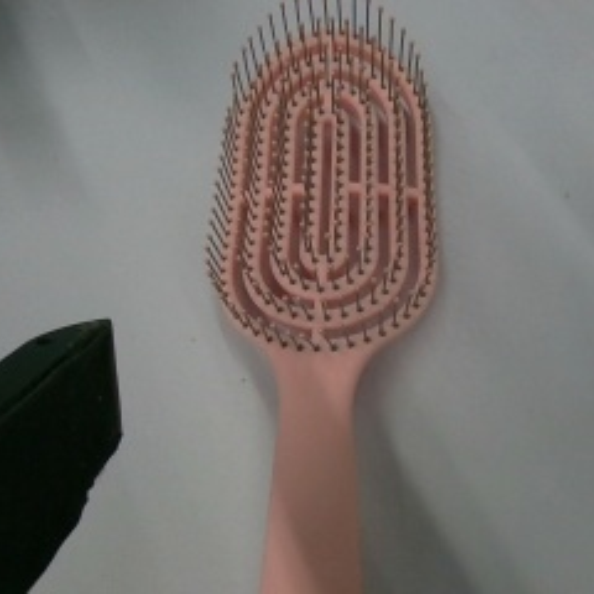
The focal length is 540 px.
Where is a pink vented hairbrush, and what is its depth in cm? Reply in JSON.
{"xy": [325, 263], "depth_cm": 16.5}
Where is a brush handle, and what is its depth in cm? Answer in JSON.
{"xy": [310, 565], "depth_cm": 12.7}
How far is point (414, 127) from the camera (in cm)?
18.9
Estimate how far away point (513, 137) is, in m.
0.192
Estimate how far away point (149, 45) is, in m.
0.222
